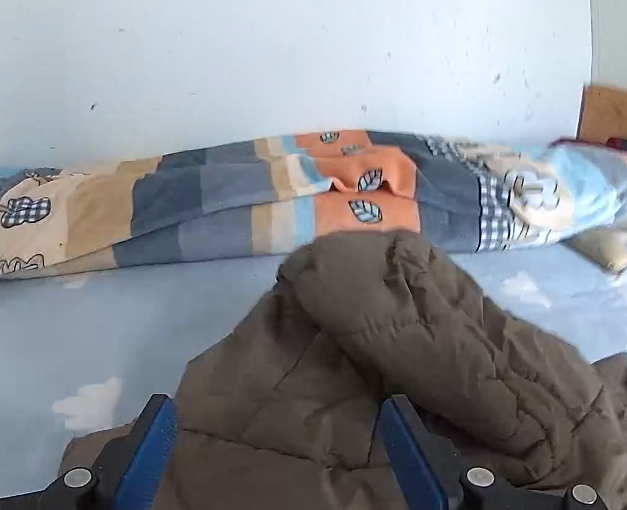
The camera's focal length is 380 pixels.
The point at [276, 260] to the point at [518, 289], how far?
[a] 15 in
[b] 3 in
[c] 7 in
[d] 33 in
[a] 15 in
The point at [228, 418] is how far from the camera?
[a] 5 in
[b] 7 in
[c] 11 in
[b] 7 in
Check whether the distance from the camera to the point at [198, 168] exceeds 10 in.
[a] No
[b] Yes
[b] Yes
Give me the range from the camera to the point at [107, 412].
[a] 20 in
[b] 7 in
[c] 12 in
[c] 12 in
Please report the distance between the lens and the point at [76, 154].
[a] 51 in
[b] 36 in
[b] 36 in
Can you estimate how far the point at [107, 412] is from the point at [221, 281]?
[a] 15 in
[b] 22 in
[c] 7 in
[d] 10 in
[d] 10 in
